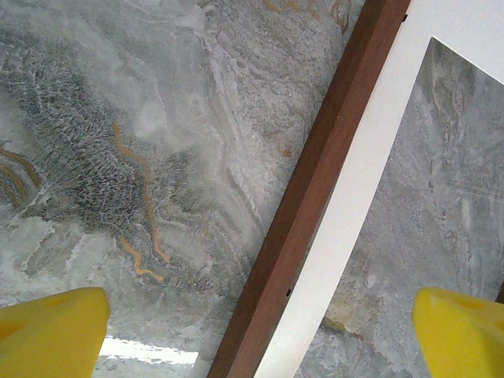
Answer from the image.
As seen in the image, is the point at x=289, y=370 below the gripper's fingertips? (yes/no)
yes

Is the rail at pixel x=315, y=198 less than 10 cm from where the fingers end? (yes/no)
yes

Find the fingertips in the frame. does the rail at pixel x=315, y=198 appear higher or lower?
higher

